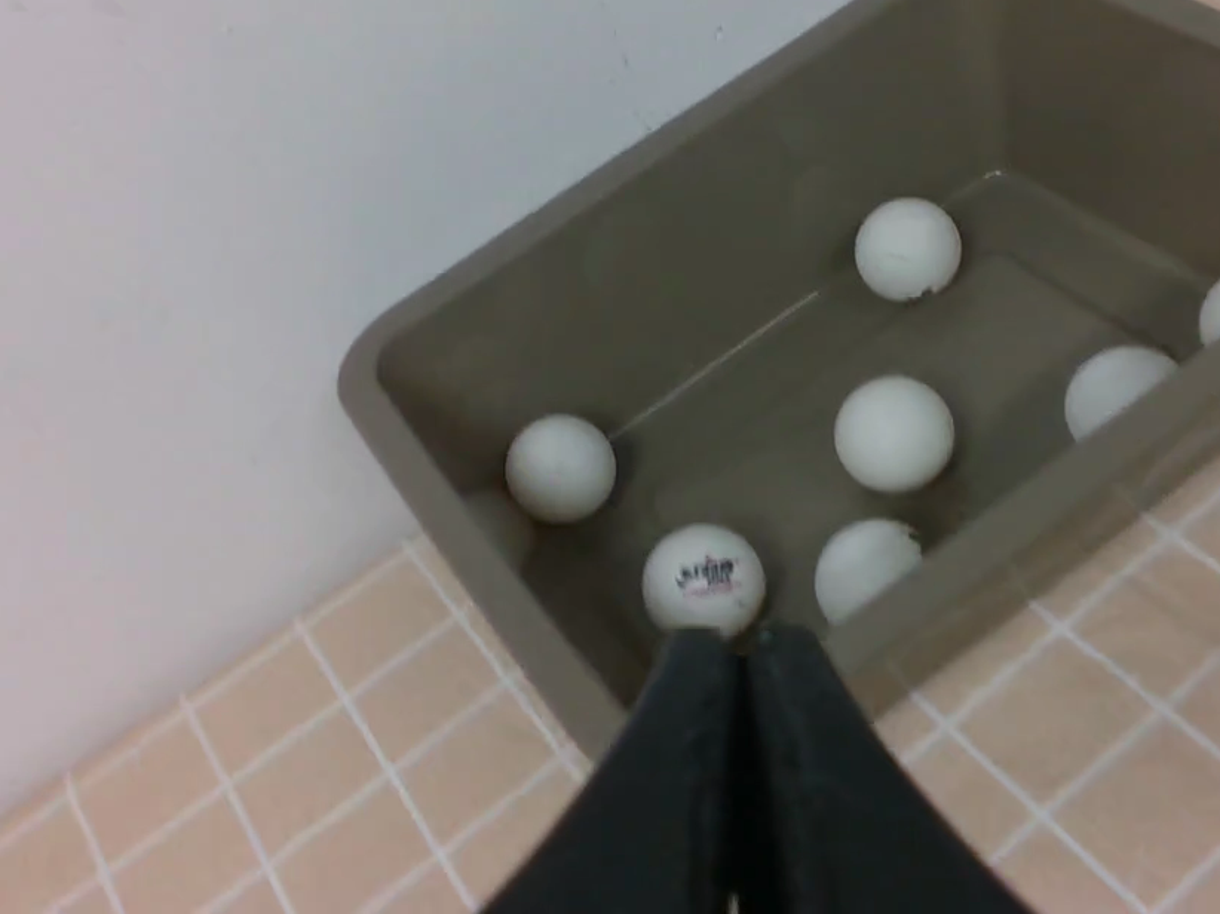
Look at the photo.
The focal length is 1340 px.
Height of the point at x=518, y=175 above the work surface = 0.101 m.
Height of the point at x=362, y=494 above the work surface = 0.019 m.
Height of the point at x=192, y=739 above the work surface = 0.000 m.
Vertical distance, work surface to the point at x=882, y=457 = 0.032 m.
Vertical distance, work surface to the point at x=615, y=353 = 0.028 m.
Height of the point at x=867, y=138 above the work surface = 0.044 m.
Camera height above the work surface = 0.372 m.
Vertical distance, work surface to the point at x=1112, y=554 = 0.000 m.
